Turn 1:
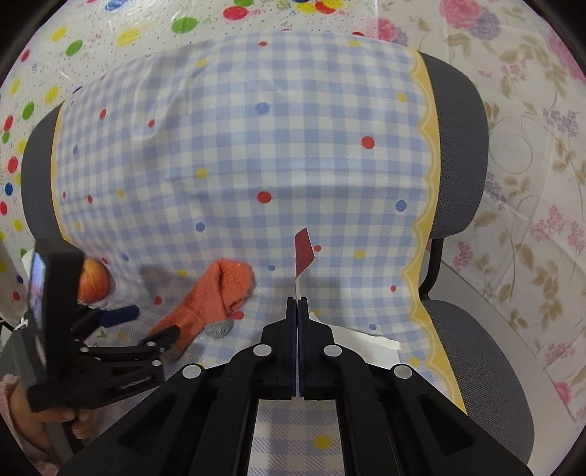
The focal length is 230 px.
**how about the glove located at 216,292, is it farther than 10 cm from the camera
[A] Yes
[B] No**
A

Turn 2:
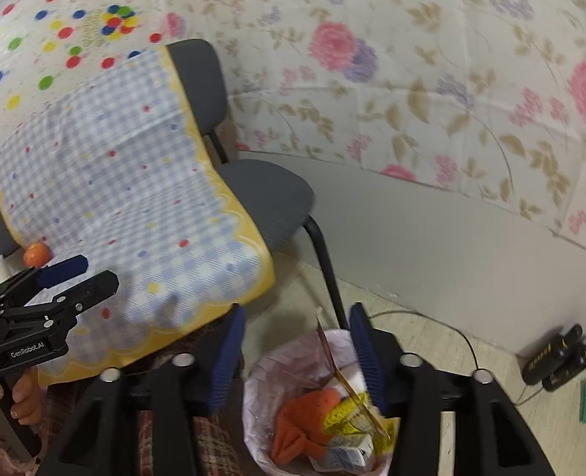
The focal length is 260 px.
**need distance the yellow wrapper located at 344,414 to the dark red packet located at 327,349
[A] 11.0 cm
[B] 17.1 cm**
A

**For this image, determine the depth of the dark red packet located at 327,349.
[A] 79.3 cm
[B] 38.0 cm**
B

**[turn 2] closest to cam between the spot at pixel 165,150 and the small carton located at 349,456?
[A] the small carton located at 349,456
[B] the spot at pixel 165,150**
A

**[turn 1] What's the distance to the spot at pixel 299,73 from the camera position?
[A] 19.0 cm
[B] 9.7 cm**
A

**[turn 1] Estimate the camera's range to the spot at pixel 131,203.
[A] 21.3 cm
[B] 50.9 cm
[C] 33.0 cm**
A

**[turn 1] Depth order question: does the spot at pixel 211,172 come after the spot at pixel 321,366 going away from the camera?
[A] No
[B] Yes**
B

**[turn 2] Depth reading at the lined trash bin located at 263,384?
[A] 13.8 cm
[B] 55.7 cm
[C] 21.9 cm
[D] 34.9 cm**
D

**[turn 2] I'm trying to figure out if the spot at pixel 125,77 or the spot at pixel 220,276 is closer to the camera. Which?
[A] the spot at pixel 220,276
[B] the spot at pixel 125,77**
A

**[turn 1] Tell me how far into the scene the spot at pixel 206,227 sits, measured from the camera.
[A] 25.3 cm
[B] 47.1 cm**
A

